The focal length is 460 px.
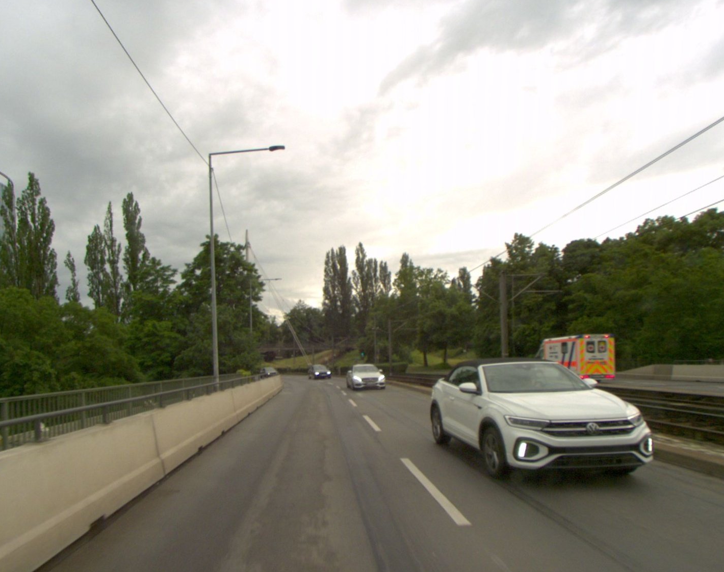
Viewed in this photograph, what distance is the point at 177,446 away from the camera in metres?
6.88

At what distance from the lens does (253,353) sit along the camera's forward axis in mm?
42085

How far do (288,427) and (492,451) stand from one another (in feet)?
21.1

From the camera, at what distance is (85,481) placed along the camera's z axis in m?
4.09

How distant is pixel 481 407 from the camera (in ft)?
22.5

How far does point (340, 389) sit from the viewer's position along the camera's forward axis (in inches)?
1071

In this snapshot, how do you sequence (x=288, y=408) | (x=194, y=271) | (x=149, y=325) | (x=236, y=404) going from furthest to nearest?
1. (x=194, y=271)
2. (x=149, y=325)
3. (x=288, y=408)
4. (x=236, y=404)

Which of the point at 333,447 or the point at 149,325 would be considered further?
the point at 149,325

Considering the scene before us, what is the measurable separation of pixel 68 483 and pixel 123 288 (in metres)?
80.9

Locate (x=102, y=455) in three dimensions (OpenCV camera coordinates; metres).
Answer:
(-2.79, 1.78, 4.51)

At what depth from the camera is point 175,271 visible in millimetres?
49533

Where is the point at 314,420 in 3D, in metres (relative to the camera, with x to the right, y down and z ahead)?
(-1.41, 3.86, 12.88)

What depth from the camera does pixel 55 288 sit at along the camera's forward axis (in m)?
60.4

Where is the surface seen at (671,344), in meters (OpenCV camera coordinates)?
(21.43, 4.30, 34.43)

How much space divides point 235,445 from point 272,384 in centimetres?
1283

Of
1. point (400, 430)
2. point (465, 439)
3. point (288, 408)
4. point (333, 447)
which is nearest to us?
point (465, 439)

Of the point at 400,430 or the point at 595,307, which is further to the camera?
the point at 595,307

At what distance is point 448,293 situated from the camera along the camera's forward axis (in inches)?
2718

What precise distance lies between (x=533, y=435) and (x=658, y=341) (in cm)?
3293

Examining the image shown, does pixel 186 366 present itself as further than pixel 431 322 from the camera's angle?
No

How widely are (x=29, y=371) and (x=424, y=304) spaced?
53926mm

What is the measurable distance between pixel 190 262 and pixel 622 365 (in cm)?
4699

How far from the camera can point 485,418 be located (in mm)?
6626
